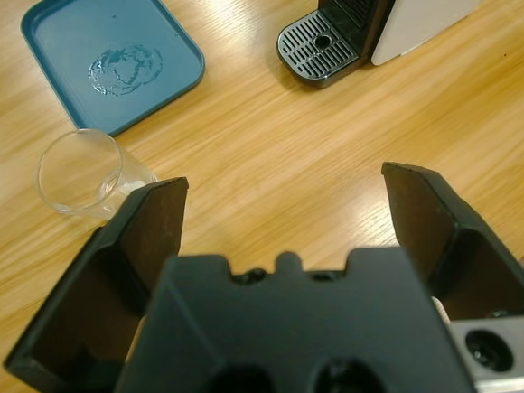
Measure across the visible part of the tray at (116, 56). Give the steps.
True size ≈ 17.2 cm
Edge pixels: (50, 84), (169, 13)
Size in the image = sqrt((169 - 50)^2 + (84 - 13)^2) = 139 px
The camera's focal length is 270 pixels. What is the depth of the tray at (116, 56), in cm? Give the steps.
Distance from the camera = focal length * true size / size in the image = 270 * 17.2 / 139 = 33.4 cm
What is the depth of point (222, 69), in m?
0.34
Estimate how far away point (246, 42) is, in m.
0.35
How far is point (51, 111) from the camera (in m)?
0.32
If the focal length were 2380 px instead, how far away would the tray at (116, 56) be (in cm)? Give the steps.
Distance from the camera = focal length * true size / size in the image = 2380 * 17.2 / 139 = 294.5 cm
